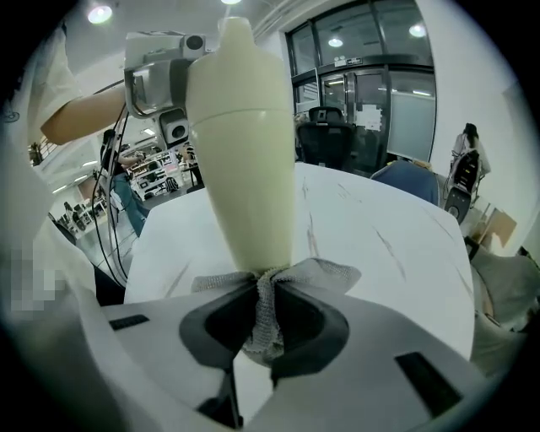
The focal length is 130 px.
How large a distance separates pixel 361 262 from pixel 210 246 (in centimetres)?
22.3

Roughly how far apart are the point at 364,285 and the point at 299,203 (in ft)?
0.676

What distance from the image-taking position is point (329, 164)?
3.541 ft

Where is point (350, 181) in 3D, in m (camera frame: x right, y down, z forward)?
(0.273, -0.122, 0.366)

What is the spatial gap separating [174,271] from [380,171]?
1.022 metres

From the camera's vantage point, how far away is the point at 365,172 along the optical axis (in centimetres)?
239.1

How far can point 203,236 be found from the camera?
0.702 feet

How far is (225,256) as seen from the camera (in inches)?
6.89

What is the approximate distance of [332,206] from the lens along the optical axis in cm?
26.0

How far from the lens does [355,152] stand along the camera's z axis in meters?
1.136

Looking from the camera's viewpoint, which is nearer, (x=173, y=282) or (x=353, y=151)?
(x=173, y=282)

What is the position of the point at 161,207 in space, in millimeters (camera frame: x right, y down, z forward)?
(-342, -35, 342)

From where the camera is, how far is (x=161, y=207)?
0.347 meters

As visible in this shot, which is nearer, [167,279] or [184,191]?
[167,279]

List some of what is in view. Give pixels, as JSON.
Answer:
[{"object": "container", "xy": [245, 143]}, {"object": "grey knitted cloth", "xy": [268, 298]}]

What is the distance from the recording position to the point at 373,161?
2.132 m

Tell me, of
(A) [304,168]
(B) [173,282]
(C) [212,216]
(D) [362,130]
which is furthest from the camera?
(D) [362,130]

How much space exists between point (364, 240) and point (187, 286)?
260 millimetres
